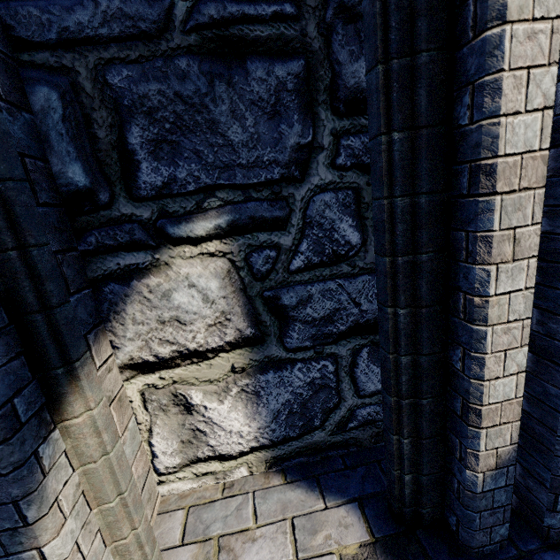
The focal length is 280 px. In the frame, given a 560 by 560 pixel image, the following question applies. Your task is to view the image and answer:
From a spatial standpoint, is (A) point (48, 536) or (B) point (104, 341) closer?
(A) point (48, 536)

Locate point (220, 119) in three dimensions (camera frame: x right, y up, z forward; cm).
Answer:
(-26, 69, 122)

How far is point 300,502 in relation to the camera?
153 centimetres

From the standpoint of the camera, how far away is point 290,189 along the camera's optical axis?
1.33 metres

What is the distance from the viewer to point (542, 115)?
772 millimetres

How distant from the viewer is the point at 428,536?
1.31 m

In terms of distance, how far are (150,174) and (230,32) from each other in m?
0.66

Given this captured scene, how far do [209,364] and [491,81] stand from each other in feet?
5.07

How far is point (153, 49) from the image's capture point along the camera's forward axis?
113 centimetres

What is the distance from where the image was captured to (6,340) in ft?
2.72

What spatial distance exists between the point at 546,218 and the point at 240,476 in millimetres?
1967

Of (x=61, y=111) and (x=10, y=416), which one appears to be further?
(x=61, y=111)

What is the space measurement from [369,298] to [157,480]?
1598 millimetres

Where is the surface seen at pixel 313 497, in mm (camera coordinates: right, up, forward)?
(183, -1187, 1547)

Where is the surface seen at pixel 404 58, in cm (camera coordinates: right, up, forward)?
(37, 65, 83)

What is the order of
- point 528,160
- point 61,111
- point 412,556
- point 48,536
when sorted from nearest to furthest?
point 528,160, point 48,536, point 61,111, point 412,556

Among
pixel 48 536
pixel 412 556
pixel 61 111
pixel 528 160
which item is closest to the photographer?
pixel 528 160

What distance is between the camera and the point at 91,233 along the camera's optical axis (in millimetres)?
1266

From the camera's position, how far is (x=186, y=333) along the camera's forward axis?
4.73 ft

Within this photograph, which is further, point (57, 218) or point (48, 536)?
point (57, 218)

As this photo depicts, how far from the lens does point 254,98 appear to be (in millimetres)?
1218

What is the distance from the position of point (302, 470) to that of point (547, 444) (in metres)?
1.20

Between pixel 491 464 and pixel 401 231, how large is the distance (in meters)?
0.96
